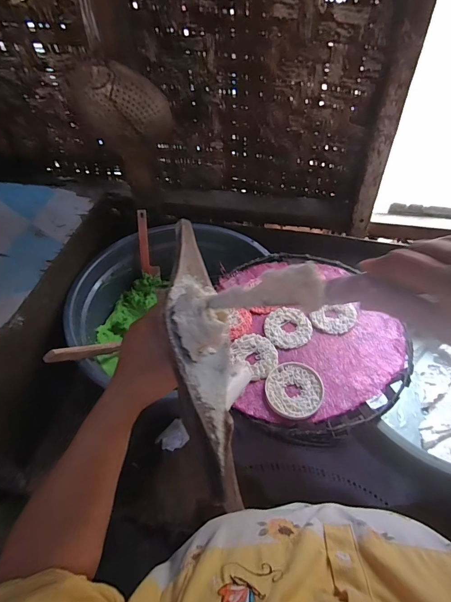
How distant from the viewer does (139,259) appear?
2.643 feet

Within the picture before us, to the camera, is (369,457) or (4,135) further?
(4,135)

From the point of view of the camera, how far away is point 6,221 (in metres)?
0.730

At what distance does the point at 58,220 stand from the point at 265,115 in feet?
1.669

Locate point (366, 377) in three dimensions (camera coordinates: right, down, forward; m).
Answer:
(0.217, 0.117, 0.549)

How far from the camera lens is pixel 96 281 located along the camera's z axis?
2.416 feet

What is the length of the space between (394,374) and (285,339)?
0.571 ft

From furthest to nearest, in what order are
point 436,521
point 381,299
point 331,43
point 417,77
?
1. point 417,77
2. point 331,43
3. point 436,521
4. point 381,299

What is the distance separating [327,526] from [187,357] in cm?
20.7

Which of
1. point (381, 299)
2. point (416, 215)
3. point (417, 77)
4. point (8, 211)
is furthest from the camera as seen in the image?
point (417, 77)

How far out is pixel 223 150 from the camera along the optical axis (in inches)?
34.95

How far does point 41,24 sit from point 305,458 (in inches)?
39.03

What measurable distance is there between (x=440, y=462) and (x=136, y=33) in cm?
92.8

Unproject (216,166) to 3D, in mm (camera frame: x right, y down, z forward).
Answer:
(-24, -348, 919)

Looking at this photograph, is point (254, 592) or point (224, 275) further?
point (224, 275)

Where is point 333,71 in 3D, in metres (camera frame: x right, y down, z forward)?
(0.215, -0.456, 0.705)

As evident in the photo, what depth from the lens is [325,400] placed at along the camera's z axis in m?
0.526

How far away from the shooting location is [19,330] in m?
0.579

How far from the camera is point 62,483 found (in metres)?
0.294

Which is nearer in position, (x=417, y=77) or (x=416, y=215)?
(x=416, y=215)

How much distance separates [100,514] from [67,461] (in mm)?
66

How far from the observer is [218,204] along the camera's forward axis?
0.968m

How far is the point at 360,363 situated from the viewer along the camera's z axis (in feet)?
1.860
